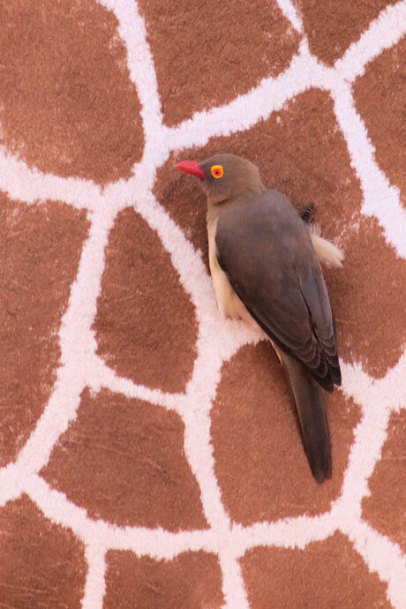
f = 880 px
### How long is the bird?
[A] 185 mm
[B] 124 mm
A

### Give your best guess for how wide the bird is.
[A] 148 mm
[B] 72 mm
B

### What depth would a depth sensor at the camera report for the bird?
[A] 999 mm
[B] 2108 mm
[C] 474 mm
C

